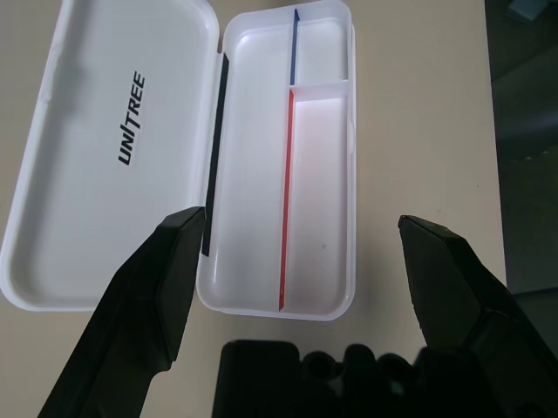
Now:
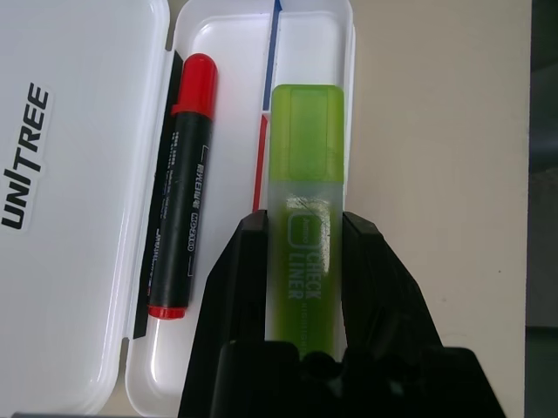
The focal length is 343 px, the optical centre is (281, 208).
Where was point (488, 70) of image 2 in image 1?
[454, 46]
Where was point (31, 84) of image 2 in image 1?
[135, 71]
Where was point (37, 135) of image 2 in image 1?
[138, 104]
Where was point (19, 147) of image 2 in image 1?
[128, 111]
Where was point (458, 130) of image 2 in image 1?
[434, 89]
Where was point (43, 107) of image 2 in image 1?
[141, 87]
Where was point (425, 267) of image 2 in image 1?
[417, 188]
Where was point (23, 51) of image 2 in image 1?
[131, 51]
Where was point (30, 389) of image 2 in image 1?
hidden
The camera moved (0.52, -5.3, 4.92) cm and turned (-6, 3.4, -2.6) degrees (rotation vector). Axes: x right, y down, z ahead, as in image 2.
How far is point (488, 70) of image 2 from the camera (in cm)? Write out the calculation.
Match in image 1: (454, 46)
Lens distortion: small
Without the rotation = (454, 46) rotated by (6, -3.4, 2.6) degrees = (446, 13)
Disparity in y = 13 - 70 = -57 px
Pixels from centre = 13 - 208 = -195 px
Depth = (focal length * move down - pixels from centre * move ahead) / disparity = (343 * (-5.3) - (-195) * 4.92) / (-57) = (-1817.9 - (-959.4)) / (-57) = -858.5 / (-57) = 15.1 cm
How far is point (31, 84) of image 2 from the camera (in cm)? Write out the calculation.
Match in image 1: (135, 71)
Lens distortion: small
Without the rotation = (135, 71) rotated by (6, -3.4, 2.6) degrees = (110, 15)
Disparity in x = 110 - 31 = 79 px
Pixels from centre = 110 - 281 = -171 px
Depth = (focal length * move right - pixels from centre * move ahead) / disparity = (343 * 0.52 - (-171) * 4.92) / 79 = (178.36 - (-841.32)) / 79 = 1019.68 / 79 = 12.9 cm
